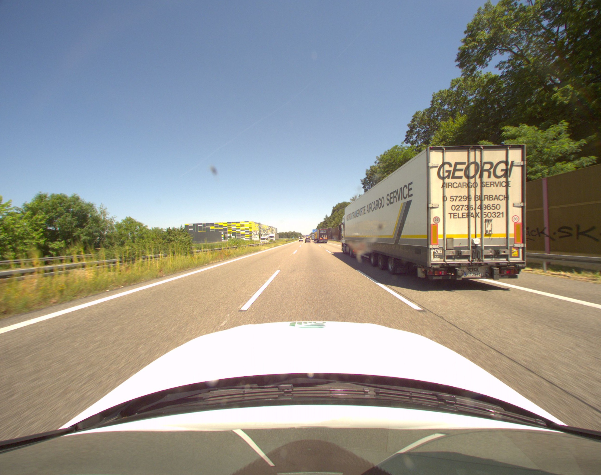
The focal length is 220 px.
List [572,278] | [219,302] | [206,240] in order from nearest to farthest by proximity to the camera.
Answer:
[219,302], [572,278], [206,240]

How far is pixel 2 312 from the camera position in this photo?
16.1 feet

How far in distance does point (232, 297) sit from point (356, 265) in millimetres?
7760

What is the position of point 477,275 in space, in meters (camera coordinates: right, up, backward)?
(4.20, -0.94, -5.48)

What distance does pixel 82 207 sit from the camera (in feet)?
103

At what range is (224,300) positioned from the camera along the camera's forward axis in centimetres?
548

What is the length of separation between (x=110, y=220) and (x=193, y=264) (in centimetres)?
3825

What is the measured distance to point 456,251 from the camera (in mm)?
5175

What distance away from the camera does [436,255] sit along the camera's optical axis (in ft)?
18.9

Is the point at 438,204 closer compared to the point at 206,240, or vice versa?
the point at 438,204

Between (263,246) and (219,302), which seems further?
(263,246)

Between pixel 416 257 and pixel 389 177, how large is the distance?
359 cm

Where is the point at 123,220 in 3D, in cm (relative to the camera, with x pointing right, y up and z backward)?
(-3348, 282, -4153)

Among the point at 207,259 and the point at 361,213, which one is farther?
the point at 207,259

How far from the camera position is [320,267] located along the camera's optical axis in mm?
11319

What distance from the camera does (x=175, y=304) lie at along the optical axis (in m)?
5.19

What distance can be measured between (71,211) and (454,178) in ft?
145

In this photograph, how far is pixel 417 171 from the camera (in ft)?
22.0

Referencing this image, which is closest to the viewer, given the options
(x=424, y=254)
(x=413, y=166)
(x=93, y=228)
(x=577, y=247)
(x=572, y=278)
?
(x=424, y=254)

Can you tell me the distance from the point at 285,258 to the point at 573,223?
15837mm

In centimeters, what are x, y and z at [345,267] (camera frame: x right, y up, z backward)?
(199, -154, -1101)

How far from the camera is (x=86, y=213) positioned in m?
32.9

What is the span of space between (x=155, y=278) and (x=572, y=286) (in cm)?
1393
